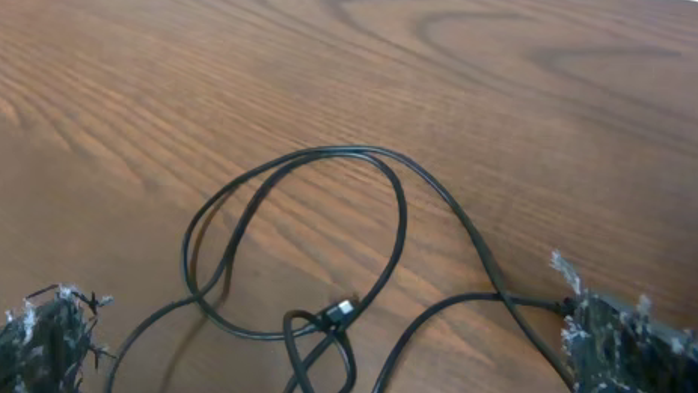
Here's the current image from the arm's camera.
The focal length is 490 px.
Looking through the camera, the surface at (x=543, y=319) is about 311 mm away.
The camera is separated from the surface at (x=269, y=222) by 361 mm.
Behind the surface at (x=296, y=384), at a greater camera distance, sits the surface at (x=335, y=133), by 85 mm.
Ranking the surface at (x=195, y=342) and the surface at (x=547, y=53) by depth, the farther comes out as the surface at (x=547, y=53).
